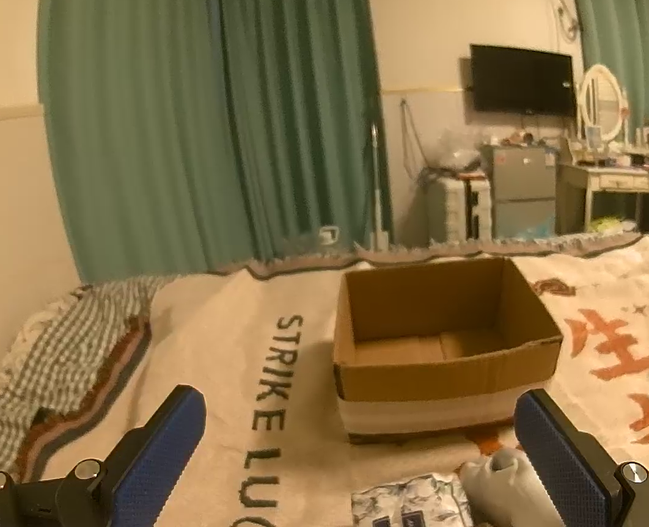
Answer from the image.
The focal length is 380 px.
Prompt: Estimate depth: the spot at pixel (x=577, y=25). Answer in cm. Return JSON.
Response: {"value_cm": 174.4}

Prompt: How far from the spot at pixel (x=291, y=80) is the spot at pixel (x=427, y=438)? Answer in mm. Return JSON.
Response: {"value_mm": 2211}

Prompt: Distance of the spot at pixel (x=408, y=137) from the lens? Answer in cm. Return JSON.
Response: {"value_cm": 213.5}

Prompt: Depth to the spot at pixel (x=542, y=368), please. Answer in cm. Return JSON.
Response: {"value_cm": 29.6}

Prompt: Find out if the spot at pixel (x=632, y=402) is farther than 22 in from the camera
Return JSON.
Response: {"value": false}

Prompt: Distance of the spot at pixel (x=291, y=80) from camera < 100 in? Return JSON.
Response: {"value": true}

